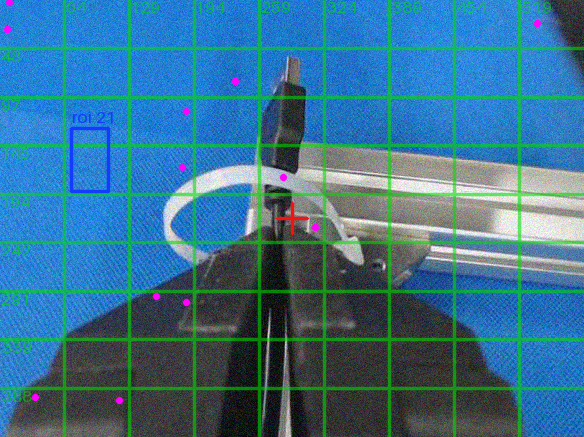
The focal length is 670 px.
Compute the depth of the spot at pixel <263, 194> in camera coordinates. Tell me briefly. 20.5 cm.
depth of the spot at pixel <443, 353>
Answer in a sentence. I'd estimate 8.4 cm.
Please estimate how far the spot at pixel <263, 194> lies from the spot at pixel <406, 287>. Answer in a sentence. It's about 5.9 cm.
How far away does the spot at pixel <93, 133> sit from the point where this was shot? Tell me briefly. Roughly 24.5 cm from the viewpoint.
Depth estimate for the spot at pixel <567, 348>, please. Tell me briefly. Close to 21.8 cm.
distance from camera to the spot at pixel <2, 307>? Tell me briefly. About 20.9 cm from the camera.
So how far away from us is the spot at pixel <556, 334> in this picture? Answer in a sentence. The camera is 22.0 cm from the spot at pixel <556, 334>.
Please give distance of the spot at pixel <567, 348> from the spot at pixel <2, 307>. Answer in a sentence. I'd say 18.1 cm.
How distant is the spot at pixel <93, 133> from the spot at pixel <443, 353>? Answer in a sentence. I get 19.2 cm.
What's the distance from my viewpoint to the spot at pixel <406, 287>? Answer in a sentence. I'd say 22.4 cm.
